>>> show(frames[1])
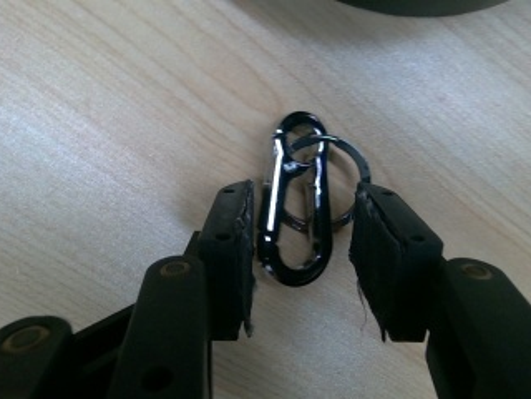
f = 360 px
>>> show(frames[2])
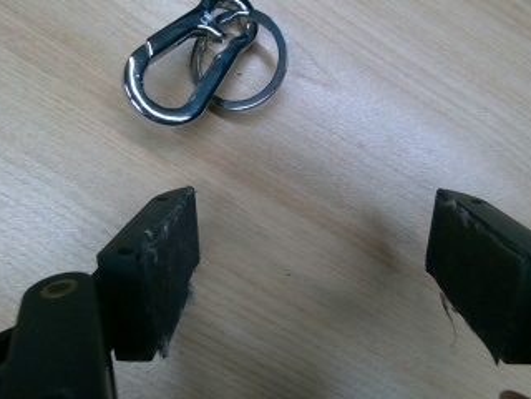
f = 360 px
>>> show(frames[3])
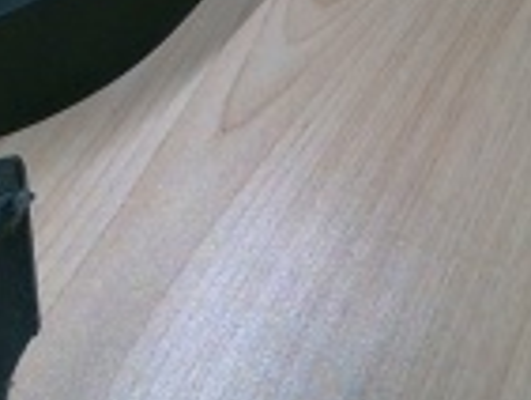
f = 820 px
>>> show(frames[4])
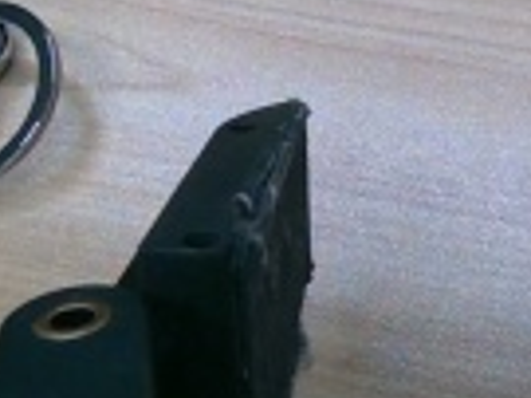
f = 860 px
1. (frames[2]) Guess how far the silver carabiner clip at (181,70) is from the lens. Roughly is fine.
4 in
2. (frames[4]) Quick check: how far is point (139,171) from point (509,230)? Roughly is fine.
2 in
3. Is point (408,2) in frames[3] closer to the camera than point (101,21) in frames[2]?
no
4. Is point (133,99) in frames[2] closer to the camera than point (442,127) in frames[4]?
yes
